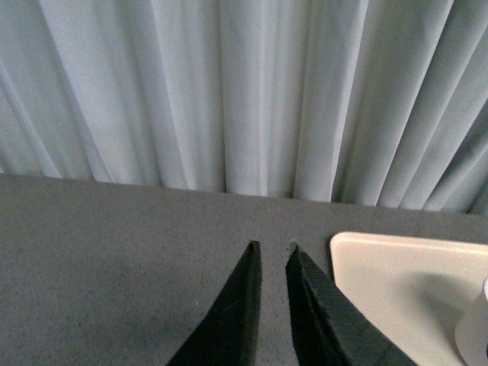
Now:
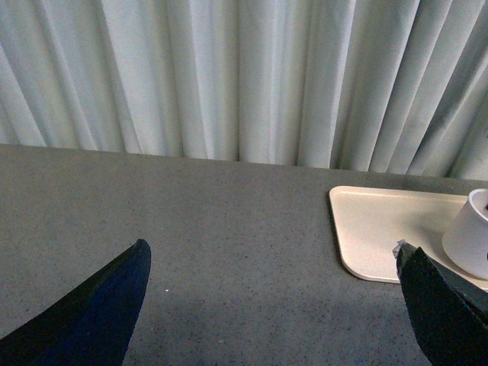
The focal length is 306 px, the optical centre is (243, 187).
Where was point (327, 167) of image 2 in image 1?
[328, 200]
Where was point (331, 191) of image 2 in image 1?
[332, 238]
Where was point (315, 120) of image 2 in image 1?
[314, 149]
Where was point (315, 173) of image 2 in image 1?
[313, 209]
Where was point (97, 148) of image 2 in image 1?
[61, 176]
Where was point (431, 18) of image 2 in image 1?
[466, 29]
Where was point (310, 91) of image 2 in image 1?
[308, 115]
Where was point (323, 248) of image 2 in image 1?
hidden
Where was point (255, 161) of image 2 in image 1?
[244, 193]
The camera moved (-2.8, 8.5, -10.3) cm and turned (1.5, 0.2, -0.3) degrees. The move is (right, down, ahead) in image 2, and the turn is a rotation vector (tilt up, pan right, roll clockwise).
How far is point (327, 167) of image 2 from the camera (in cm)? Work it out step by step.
Match in image 1: (328, 200)
Lens distortion: small
Corrected for the turn = (328, 200) rotated by (-1.5, -0.2, 0.3) degrees = (327, 208)
Parallax in y = 208 - 167 = 41 px
Pixels from centre = 208 - 187 = 21 px
Depth = (focal length * move down - pixels from centre * move ahead) / parallax = (306 * 8.5 - 21 * (-10.3)) / 41 = (2601 - (-216.3)) / 41 = 2817.3 / 41 = 68.7 cm
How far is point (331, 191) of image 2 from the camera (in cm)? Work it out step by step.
Match in image 1: (332, 238)
Lens distortion: small
Corrected for the turn = (332, 238) rotated by (-1.5, -0.2, 0.3) degrees = (331, 247)
Parallax in y = 247 - 191 = 56 px
Pixels from centre = 247 - 187 = 60 px
Depth = (focal length * move down - pixels from centre * move ahead) / parallax = (306 * 8.5 - 60 * (-10.3)) / 56 = (2601 - (-618)) / 56 = 3219 / 56 = 57.5 cm
